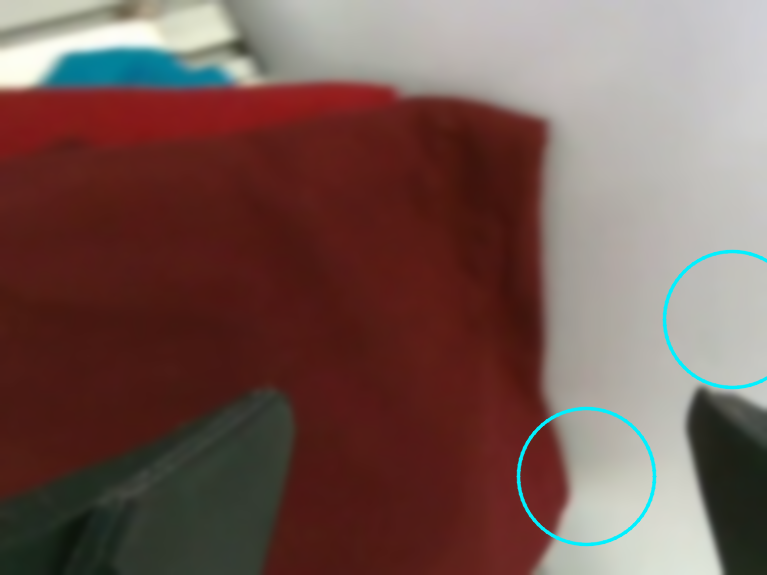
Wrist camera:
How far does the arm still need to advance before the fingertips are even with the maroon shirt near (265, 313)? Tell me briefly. Looks like 2.8 inches.
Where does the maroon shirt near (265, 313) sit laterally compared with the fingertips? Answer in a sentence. My estimate is 2.9 inches left.
